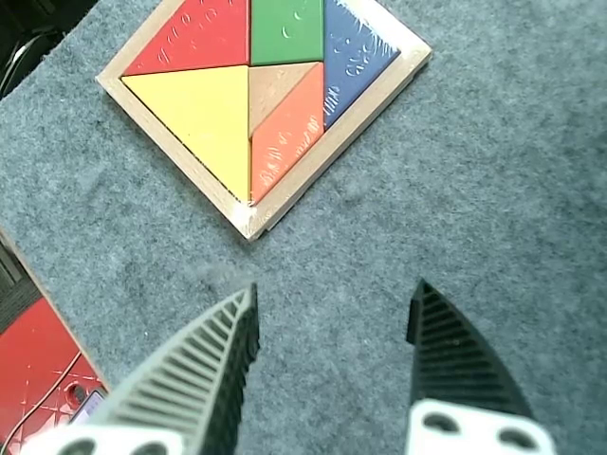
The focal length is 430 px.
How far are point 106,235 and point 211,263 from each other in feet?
0.22

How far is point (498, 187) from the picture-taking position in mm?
204

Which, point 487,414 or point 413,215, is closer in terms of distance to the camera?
point 487,414

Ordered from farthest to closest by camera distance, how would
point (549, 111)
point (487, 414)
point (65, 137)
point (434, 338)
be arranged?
1. point (65, 137)
2. point (549, 111)
3. point (434, 338)
4. point (487, 414)

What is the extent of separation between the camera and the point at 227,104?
230mm

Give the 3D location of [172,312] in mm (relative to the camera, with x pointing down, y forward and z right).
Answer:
(44, 233, -67)

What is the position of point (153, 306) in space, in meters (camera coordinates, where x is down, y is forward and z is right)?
(0.042, 0.236, -0.079)

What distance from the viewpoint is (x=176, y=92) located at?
23.6 centimetres

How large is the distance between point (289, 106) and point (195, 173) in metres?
0.06

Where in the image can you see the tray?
[179, 156]

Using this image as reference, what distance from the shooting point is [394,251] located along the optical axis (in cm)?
21.2

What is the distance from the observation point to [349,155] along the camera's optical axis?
8.74 inches

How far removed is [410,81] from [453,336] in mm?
153

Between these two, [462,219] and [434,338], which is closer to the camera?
[434,338]

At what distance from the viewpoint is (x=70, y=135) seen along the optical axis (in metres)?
0.26

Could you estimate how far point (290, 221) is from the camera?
0.739 ft

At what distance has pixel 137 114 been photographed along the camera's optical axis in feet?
0.79

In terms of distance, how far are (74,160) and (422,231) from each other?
0.670 feet
